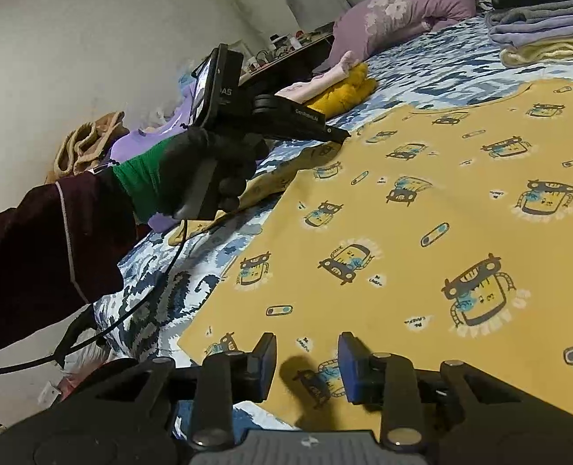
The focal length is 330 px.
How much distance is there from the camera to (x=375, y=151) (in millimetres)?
292

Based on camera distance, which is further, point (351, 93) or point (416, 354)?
point (351, 93)

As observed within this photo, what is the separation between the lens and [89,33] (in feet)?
4.85

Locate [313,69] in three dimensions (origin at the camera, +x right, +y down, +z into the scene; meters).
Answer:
(0.152, -1.002, 1.854)

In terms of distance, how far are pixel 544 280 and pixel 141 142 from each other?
0.62 m

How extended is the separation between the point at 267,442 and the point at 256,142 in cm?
30.3

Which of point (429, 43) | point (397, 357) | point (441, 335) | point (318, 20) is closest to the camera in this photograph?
point (397, 357)

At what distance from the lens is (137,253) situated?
56.9cm

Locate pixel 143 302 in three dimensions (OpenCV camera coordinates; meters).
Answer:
(-0.165, 0.077, 0.349)

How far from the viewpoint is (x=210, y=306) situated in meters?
0.24

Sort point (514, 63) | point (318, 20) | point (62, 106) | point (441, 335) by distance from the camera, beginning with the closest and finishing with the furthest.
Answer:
point (441, 335) → point (514, 63) → point (62, 106) → point (318, 20)

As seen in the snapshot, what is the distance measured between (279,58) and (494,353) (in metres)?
1.90

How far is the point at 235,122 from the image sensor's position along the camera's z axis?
0.998 ft

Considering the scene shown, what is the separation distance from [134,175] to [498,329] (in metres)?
0.30

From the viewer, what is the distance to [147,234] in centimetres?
64.1

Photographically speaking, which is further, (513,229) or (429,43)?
(429,43)

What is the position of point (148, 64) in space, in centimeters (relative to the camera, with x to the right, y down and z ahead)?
(-83.0, -101.4, 168.4)

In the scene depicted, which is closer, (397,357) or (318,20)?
(397,357)

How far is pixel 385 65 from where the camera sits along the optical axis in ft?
2.66

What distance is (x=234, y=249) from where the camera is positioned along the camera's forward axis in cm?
30.6

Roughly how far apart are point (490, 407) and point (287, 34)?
2.31m

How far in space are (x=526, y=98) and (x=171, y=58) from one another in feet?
6.66

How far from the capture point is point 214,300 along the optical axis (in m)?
0.24
